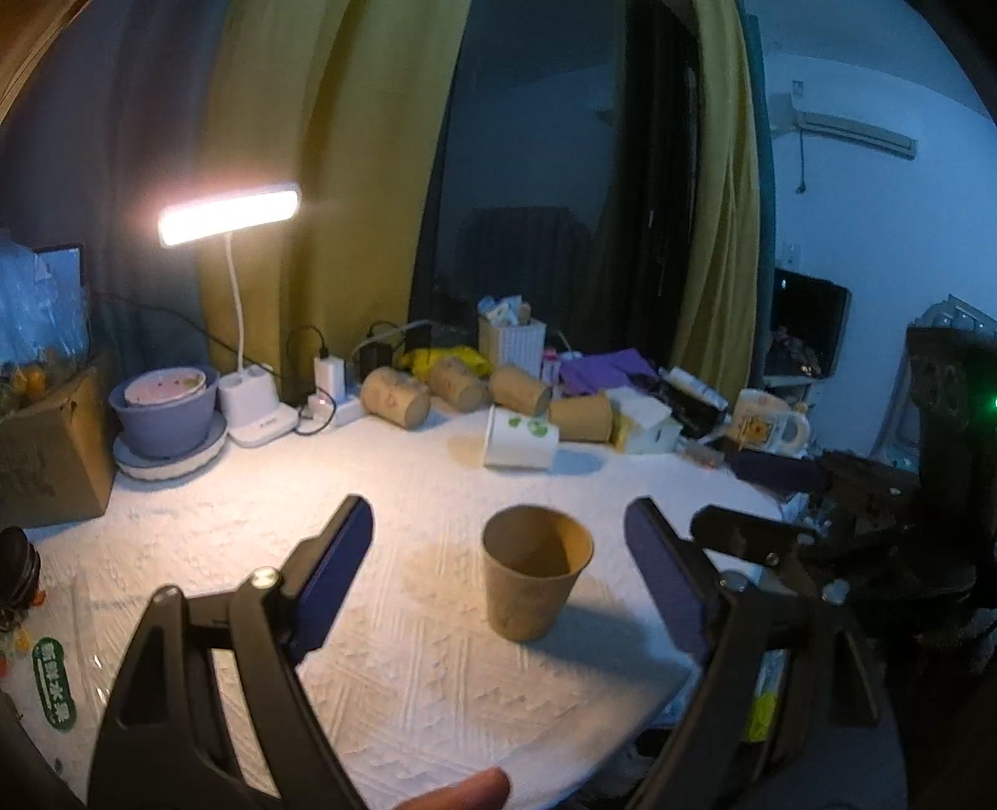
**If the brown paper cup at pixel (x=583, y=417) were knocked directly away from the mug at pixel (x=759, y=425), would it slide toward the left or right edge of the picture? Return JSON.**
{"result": "left"}

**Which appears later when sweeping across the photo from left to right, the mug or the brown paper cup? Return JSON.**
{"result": "the mug"}

